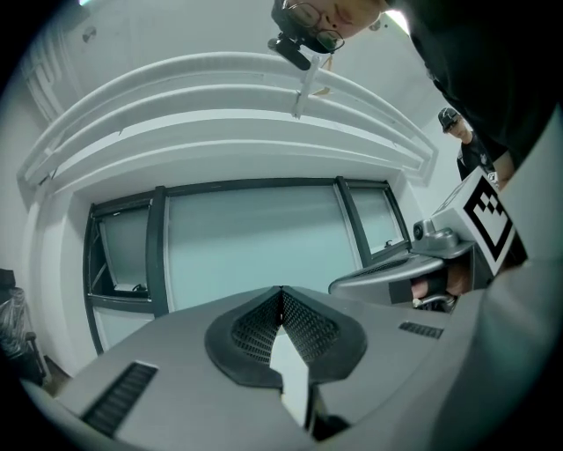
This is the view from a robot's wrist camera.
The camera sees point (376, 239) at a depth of 1235 millimeters.
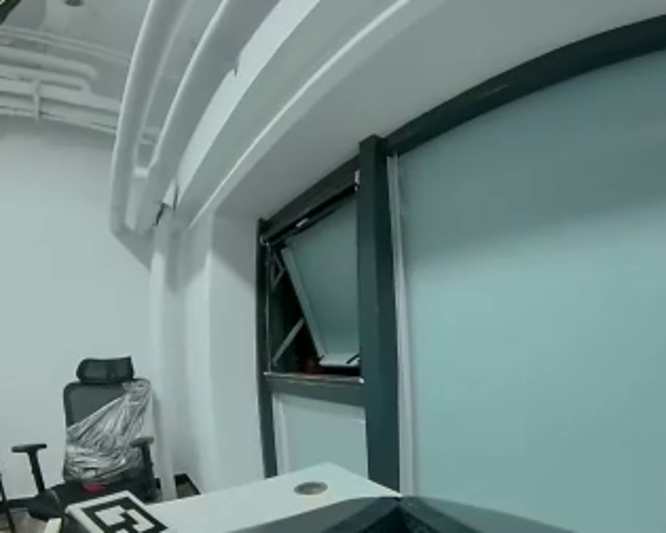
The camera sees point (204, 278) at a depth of 1710 millimeters.
